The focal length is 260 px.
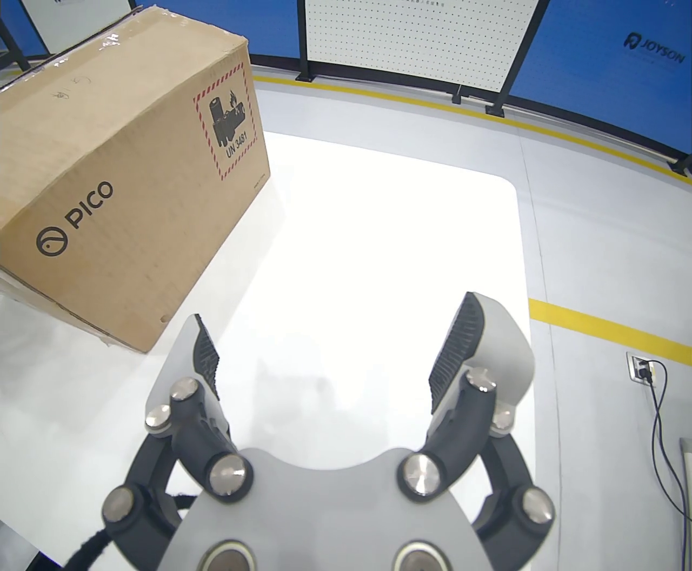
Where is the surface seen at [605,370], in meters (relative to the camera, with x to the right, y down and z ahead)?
(0.995, 0.280, 0.862)

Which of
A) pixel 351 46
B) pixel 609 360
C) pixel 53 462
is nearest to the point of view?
pixel 53 462

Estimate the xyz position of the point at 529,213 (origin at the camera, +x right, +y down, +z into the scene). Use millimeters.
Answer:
(1028, -399, 1270)

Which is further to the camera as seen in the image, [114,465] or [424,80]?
[424,80]

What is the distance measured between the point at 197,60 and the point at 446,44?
225.8cm

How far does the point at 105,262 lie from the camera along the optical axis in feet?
0.643

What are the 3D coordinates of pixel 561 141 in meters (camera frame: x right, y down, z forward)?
(1.623, -1.049, 1.642)

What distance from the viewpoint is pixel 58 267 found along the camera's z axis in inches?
6.49

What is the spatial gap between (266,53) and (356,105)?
3.265 ft

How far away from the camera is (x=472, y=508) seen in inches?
8.05

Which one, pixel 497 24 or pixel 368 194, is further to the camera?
pixel 497 24

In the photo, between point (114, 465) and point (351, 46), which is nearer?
point (114, 465)

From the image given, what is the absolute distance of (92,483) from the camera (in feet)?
0.693

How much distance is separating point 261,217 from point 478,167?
1613mm

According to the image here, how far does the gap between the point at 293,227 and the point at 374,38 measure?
228.4 cm

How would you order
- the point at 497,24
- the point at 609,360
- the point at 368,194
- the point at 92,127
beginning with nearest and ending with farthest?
the point at 92,127, the point at 368,194, the point at 609,360, the point at 497,24

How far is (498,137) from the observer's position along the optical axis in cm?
163.9

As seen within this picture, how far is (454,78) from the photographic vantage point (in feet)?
5.845

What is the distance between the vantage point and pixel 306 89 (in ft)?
6.317

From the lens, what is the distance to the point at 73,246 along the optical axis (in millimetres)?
170

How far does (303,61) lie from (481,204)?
7.981 ft

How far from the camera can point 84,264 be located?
18.1 centimetres

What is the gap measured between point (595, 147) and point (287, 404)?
8.586ft
